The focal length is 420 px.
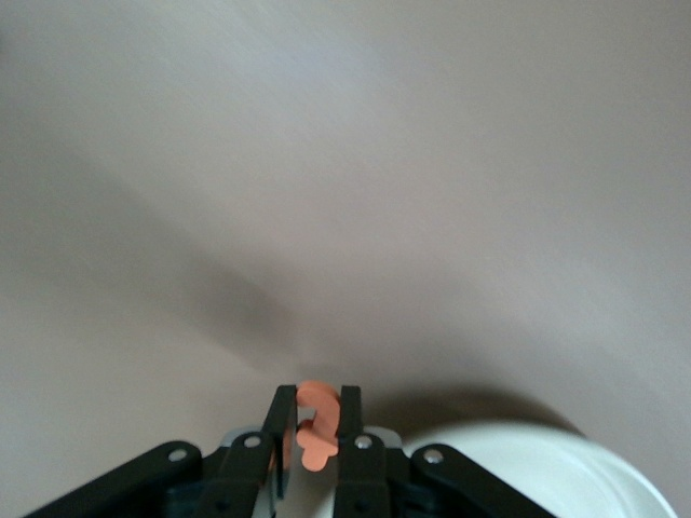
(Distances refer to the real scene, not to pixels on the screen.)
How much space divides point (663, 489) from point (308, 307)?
0.213m

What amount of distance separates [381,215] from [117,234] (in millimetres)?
126

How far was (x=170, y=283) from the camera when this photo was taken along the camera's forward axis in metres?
0.203

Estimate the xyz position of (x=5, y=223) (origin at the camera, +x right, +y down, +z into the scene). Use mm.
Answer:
(-163, -18, 197)

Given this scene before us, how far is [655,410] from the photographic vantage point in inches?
8.40

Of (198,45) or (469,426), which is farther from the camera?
(469,426)

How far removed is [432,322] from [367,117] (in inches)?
4.01

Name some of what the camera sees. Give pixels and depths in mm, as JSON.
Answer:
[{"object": "beige plate", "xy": [541, 475], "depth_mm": 212}]

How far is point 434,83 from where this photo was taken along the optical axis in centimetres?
18.7

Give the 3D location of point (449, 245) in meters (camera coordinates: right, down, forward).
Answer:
(0.048, -0.007, 0.199)

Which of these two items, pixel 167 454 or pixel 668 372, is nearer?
pixel 167 454

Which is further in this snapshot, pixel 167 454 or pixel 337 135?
pixel 337 135

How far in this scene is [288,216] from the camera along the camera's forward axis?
19.7cm

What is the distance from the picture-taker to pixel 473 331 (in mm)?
206

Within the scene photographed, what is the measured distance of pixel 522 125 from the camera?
190mm

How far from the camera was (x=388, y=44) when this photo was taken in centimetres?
18.4

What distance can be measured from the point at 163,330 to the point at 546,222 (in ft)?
0.635

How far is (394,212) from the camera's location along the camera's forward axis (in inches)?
7.73
